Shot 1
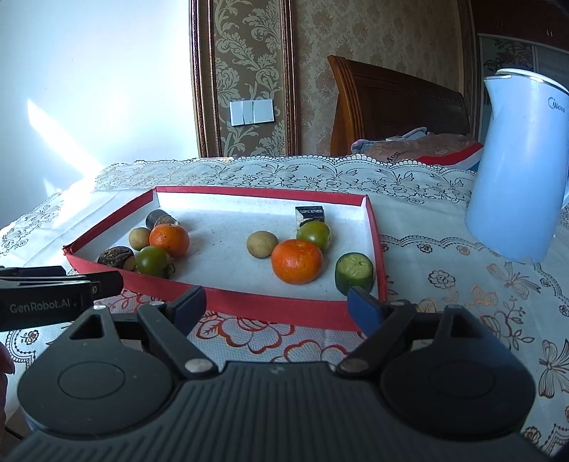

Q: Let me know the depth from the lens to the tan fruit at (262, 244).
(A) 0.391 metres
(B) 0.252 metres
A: B
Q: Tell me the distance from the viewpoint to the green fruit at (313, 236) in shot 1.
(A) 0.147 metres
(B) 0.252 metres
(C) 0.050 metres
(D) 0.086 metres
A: B
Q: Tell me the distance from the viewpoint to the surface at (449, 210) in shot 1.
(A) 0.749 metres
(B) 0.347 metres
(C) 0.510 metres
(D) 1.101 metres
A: B
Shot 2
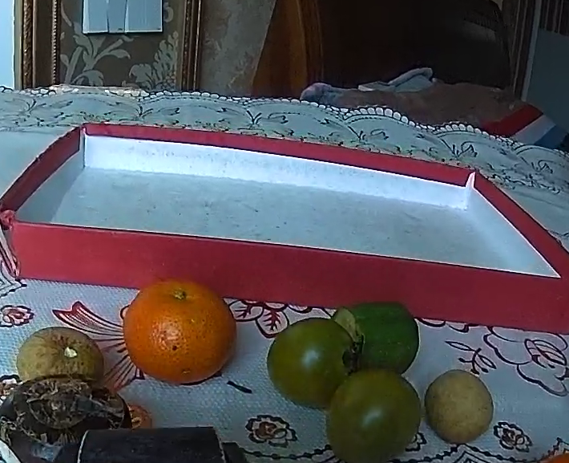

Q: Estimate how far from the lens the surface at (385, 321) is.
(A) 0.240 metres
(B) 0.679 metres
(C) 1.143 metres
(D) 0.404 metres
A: A
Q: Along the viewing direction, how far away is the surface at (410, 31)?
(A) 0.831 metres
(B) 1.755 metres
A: B
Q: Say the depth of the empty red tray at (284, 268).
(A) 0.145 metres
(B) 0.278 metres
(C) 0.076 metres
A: B
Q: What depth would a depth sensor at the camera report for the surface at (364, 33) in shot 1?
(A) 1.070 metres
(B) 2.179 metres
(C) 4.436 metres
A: A
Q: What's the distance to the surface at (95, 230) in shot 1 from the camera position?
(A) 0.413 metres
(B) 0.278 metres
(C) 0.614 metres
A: B
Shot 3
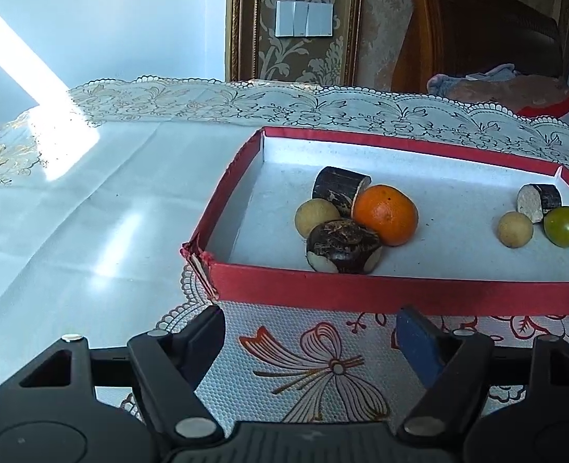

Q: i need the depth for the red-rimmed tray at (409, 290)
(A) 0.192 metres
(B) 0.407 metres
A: A
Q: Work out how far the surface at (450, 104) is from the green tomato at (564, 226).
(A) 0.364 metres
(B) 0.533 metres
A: A
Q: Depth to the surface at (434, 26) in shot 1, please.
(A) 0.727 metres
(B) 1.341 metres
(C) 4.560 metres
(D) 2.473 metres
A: B
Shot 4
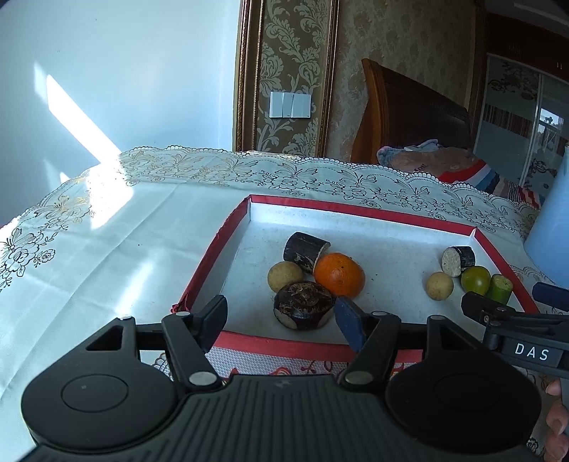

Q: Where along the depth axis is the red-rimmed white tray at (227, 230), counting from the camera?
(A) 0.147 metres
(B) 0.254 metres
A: B
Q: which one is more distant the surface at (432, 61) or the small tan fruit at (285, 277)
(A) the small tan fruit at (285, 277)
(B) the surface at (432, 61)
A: B
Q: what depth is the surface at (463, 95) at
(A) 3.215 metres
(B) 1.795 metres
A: B
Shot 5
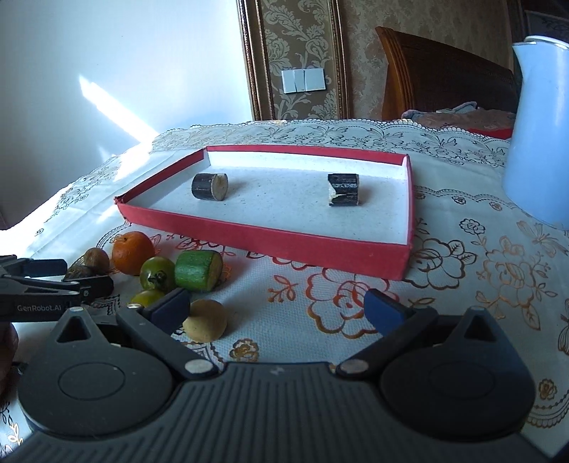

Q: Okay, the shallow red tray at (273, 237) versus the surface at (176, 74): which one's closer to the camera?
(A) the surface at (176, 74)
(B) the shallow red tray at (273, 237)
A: B
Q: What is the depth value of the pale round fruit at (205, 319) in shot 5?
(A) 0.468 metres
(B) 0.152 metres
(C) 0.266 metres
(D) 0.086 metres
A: B
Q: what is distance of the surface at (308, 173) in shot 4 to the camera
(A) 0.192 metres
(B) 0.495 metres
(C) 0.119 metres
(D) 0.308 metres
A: B
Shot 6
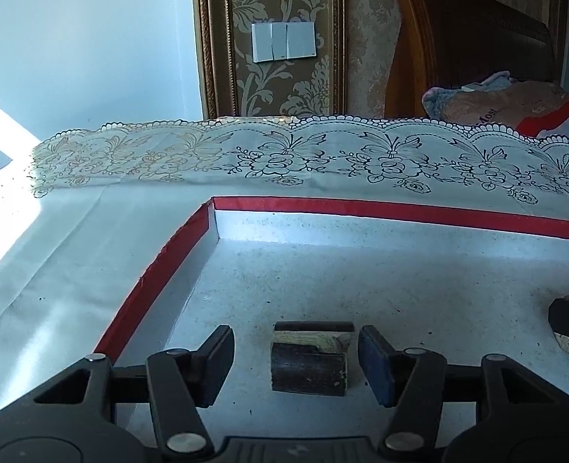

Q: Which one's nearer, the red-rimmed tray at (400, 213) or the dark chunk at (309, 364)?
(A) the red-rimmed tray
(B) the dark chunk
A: B
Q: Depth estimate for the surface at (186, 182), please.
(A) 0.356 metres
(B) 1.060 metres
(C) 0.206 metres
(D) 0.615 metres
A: A
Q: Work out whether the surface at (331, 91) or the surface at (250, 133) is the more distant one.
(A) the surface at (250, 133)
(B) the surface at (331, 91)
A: B
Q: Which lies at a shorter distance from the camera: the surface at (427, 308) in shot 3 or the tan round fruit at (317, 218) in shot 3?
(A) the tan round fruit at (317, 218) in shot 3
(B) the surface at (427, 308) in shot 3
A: B
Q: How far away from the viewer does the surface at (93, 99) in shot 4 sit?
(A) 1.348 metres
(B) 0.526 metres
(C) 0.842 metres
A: B
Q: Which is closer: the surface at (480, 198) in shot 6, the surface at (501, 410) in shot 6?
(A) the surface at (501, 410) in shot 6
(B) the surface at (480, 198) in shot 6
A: A
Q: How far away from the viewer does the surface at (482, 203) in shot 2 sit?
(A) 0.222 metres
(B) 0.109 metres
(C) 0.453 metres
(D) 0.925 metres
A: C
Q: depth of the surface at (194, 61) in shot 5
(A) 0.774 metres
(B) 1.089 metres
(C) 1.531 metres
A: A
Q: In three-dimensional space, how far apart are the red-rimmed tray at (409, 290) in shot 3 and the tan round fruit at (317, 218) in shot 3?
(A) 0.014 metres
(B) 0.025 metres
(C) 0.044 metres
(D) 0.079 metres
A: D
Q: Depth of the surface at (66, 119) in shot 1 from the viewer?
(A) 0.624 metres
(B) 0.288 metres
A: A
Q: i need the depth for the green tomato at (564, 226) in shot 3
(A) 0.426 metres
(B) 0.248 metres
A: B
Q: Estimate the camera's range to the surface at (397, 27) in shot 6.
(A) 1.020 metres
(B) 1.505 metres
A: A
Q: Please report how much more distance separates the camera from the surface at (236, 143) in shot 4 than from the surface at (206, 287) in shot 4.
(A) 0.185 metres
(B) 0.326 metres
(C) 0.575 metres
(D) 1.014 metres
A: C
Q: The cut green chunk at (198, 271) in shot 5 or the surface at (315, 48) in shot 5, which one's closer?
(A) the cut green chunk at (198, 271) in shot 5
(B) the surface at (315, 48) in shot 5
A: A
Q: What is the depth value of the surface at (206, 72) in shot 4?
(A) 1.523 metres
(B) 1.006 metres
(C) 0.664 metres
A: C
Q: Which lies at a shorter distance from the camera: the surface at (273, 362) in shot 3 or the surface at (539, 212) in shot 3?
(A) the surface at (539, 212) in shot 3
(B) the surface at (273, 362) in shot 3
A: B
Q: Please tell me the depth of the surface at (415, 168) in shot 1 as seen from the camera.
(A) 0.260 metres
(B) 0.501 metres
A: B
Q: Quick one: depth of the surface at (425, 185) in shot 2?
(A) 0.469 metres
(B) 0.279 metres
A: A
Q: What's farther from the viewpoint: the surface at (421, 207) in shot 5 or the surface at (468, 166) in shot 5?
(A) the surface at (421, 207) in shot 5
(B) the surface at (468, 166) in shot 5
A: B
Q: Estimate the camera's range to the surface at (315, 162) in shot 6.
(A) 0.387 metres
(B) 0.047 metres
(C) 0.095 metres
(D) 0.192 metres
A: A
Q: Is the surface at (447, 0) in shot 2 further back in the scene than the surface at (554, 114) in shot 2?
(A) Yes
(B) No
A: B
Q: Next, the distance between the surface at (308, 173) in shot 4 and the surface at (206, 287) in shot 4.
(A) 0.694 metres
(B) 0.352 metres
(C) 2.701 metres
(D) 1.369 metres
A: B
